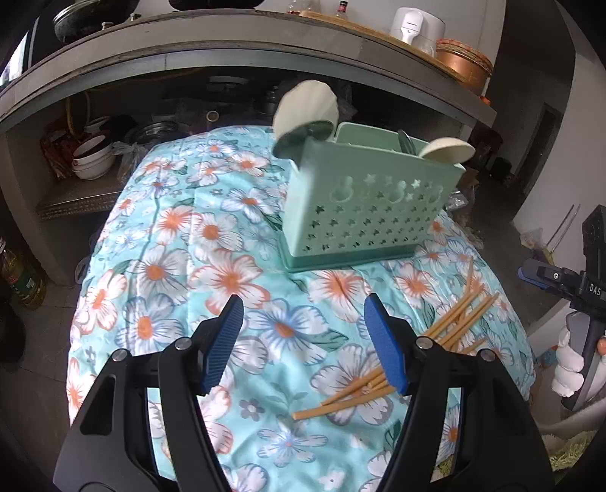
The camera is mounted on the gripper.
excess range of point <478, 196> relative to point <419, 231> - 70.8 inches
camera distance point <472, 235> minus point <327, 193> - 47.0 inches
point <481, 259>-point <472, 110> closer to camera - point <481, 259>
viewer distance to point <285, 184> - 13.2 inches
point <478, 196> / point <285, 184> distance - 105.7 inches
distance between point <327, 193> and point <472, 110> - 28.0 inches
